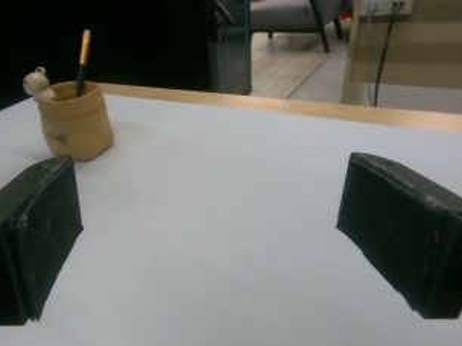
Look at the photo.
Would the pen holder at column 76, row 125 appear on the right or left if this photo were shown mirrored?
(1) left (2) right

2

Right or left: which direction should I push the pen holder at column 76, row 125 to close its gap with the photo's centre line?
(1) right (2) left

1

